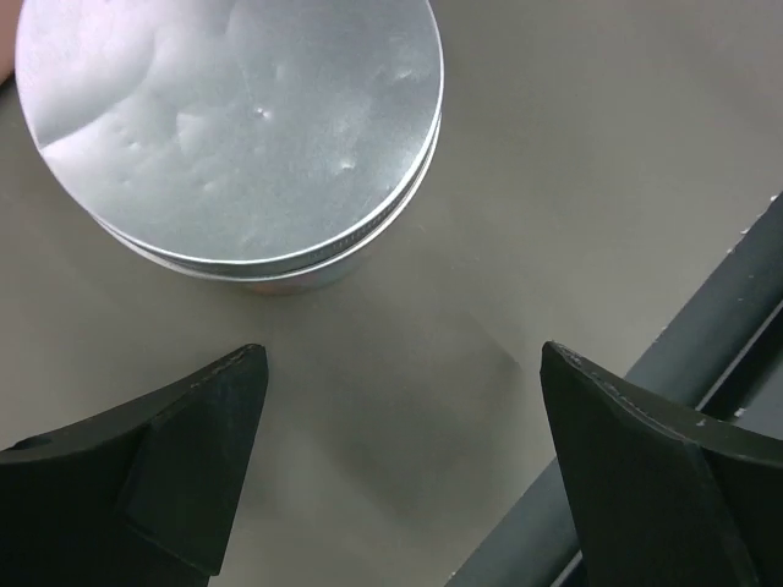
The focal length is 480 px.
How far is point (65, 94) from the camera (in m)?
0.09
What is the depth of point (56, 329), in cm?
14.5
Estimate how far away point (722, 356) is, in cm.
18.7
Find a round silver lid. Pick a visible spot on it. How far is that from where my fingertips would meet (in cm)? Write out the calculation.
Where the fingertips would meet: at (400, 356), depth ~ 14.9 cm
Round silver lid: at (224, 131), depth ~ 9.1 cm
Forward = object depth - fingertip depth = 9.1 - 14.9 = -5.8 cm
Right of the fingertips ~ -3.4 cm
Down from the fingertips ~ -5.0 cm
Distance = sqrt(forward**2 + right**2 + down**2) = sqrt((-5.8)**2 + (-3.4)**2 + (-5.0)**2) = 8.4 cm
